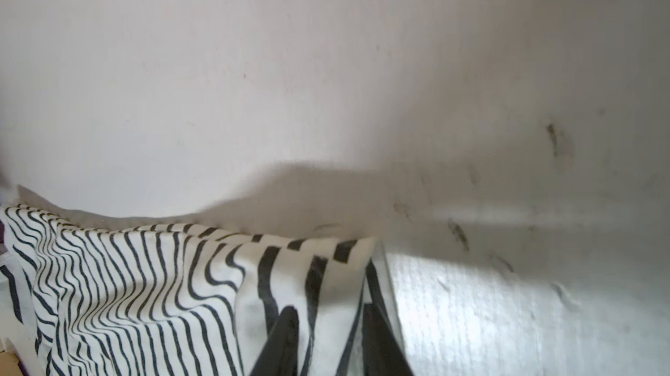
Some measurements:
Lining my fingers up with the black-striped cloth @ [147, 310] takes a sideways move of 12.0 cm to the left.
In the pointing direction, the distance still to close between the jaws and the black-striped cloth is 7.4 cm.
